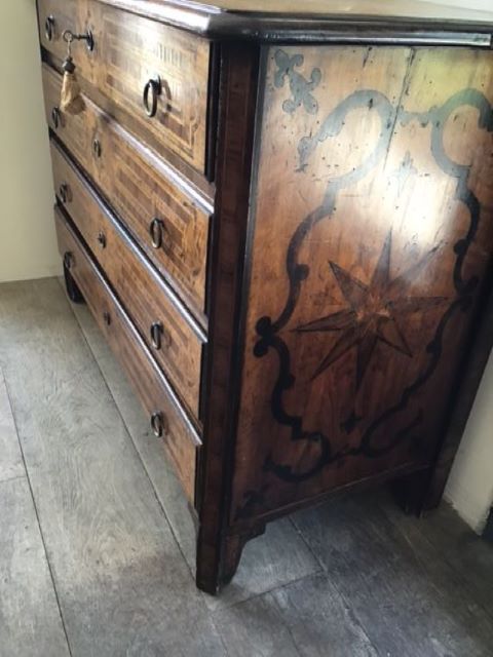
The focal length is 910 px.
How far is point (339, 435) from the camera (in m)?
1.504
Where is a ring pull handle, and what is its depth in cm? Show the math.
Position in the image: (151, 95)
Edge pixels: (149, 116), (156, 75)
Apparent size = √((156 - 149)² + (116 - 75)²) = 42 px
Actual size ≈ 6.0 cm
Distance from the camera = focal length × actual size / apparent size = 910 × 6.0 / 42 = 130.0 cm
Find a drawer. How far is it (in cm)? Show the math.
Position in the image: (134, 359)
Edge pixels: (55, 209), (193, 499)
Apparent size = √((193 - 55)² + (499 - 209)²) = 321 px
Actual size ≈ 58.6 cm
Distance from the camera = focal length × actual size / apparent size = 910 × 58.6 / 321 = 166.1 cm
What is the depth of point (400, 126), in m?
1.245
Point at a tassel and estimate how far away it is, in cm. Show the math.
Position in the image: (71, 90)
Edge pixels: (68, 56), (73, 113)
Apparent size = √((73 - 68)² + (113 - 56)²) = 57 px
Actual size ≈ 10.1 cm
Distance from the camera = focal length × actual size / apparent size = 910 × 10.1 / 57 = 161.2 cm
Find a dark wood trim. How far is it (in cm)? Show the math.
Position in the image: (226, 310)
Edge pixels: (210, 589), (238, 43)
Apparent size = √((238 - 210)² + (589 - 43)²) = 547 px
Actual size ≈ 75.7 cm
Distance from the camera = focal length × actual size / apparent size = 910 × 75.7 / 547 = 125.9 cm
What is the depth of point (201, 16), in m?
1.106
